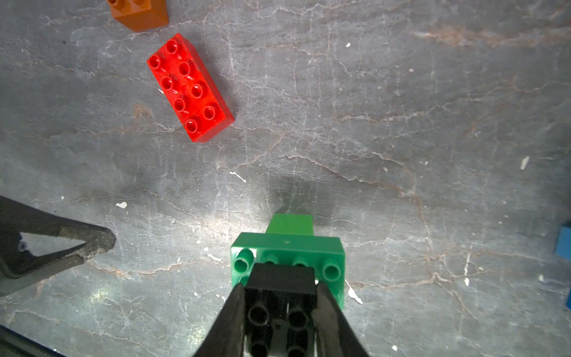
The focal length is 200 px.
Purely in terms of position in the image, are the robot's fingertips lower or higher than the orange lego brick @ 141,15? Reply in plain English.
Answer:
In the image, the robot's fingertips appear lower than the orange lego brick @ 141,15.
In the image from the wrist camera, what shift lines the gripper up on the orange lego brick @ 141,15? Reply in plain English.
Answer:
In the plane normal to the approach direction, the tool must move to align with the orange lego brick @ 141,15 by 10.1 cm to the left and 12.1 cm up.
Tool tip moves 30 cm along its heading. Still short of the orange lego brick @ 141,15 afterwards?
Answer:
no
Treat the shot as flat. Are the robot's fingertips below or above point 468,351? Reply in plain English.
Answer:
In the shot, the robot's fingertips are above point 468,351.
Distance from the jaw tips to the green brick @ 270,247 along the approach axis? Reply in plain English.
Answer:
Counting only the direction the gripper points, the green brick @ 270,247 is ahead of the jaw tips by 2.2 cm.
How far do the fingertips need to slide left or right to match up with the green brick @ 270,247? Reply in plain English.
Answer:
The arm's lateral step to align the jaws with the green brick @ 270,247 is 0.6 cm to the left.
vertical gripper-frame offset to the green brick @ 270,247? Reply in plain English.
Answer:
The up/down offset of the green brick @ 270,247 from the tool axis, in the gripper frame, is 0.5 cm up.
